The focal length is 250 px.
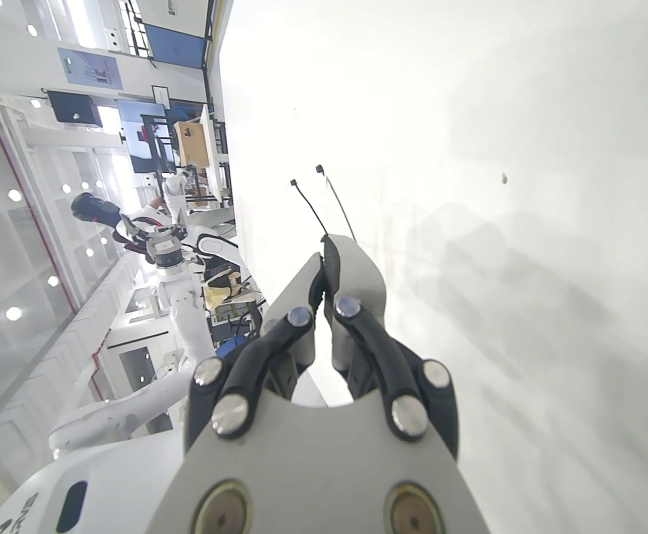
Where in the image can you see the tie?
(311, 207)

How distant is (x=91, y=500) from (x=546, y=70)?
69.9 centimetres

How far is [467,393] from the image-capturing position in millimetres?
135

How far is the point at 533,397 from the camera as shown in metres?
0.106

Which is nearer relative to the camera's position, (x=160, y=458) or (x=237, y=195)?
(x=160, y=458)

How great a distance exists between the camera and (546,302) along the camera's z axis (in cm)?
9.5

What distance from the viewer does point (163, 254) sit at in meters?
0.607

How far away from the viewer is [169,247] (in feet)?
2.001

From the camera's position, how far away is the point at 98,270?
504.4cm

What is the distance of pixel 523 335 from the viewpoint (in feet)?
0.343

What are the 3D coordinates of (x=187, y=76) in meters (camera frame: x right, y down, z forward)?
(-2.480, -3.534, 4.079)

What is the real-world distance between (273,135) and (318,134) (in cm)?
14.8

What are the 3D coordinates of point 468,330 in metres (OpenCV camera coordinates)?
(0.080, 0.034, 0.127)

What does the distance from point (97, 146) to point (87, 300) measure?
3.033m

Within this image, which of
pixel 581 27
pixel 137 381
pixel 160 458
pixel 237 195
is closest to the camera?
pixel 581 27

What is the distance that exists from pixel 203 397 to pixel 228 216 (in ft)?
7.559

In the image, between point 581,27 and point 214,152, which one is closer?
point 581,27

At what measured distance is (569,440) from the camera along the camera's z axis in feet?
0.320
